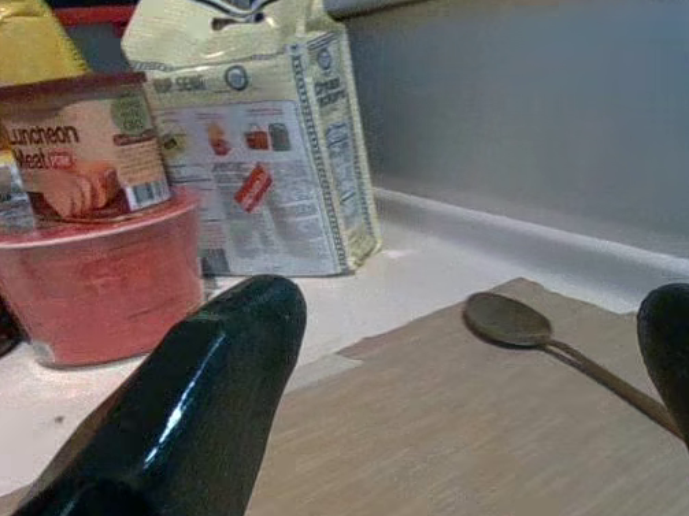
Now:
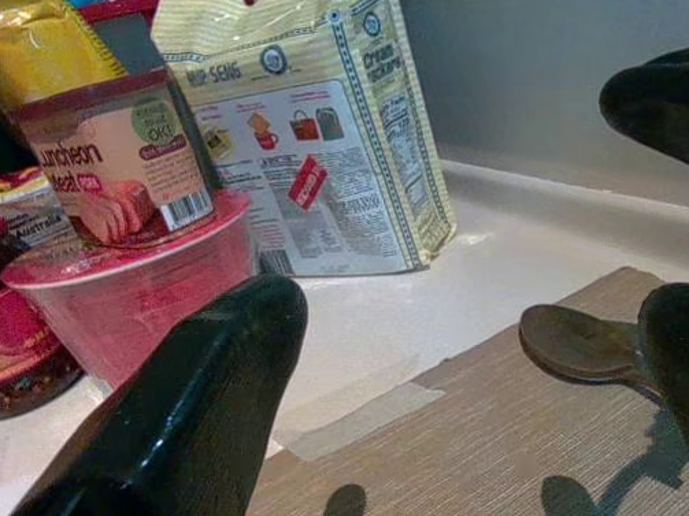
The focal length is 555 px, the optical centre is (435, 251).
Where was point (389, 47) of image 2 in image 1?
[337, 80]
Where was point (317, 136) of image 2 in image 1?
[267, 147]
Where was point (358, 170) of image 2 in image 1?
[300, 180]
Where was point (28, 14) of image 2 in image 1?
[9, 10]
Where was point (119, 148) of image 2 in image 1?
[96, 133]
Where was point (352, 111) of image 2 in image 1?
[301, 129]
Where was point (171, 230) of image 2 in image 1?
[132, 210]
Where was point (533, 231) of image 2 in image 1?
[447, 250]
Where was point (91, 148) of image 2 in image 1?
[70, 130]
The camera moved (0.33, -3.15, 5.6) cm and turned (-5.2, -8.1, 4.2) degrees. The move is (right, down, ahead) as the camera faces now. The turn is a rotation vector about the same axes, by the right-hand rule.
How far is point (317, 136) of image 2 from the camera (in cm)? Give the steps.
In image 1: (267, 147)
Lens distortion: small
Without the rotation = (267, 147) rotated by (5.2, 8.1, -4.2) degrees = (338, 108)
Shift in y = 108 - 136 = -28 px
Pixels from centre = 108 - 251 = -143 px
Depth = (focal length * move down - pixels from centre * move ahead) / shift = (555 * (-3.15) - (-143) * 5.6) / (-28) = (-1748.25 - (-800.8)) / (-28) = -947.45 / (-28) = 33.8 cm
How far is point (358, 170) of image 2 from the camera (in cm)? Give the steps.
In image 1: (300, 180)
Lens distortion: small
Without the rotation = (300, 180) rotated by (5.2, 8.1, -4.2) degrees = (373, 138)
Shift in y = 138 - 170 = -32 px
Pixels from centre = 138 - 251 = -113 px
Depth = (focal length * move down - pixels from centre * move ahead) / shift = (555 * (-3.15) - (-113) * 5.6) / (-32) = (-1748.25 - (-632.8)) / (-32) = -1115.45 / (-32) = 34.9 cm
